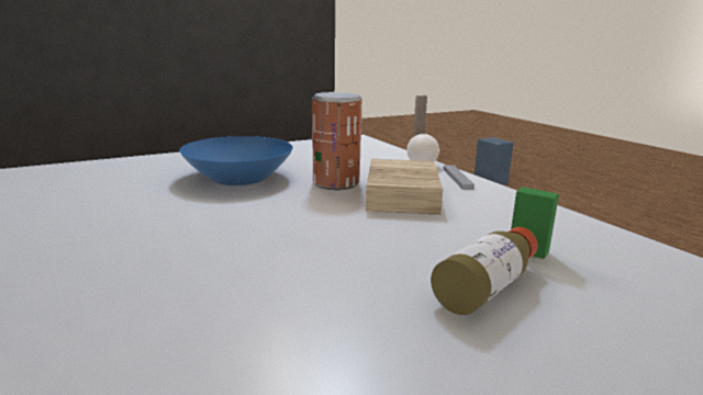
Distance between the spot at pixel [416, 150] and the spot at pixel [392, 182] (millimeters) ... 182 millimetres
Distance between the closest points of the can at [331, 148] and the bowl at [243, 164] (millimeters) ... 30 millimetres
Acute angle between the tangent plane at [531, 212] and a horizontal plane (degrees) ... 90°
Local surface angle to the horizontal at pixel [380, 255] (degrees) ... 0°
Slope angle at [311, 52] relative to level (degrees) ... 90°
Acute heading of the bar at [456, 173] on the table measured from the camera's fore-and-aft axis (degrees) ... 5°
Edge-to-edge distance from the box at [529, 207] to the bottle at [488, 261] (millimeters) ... 23 millimetres
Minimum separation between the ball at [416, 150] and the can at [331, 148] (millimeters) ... 111 millimetres
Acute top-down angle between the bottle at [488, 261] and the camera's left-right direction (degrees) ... 47°
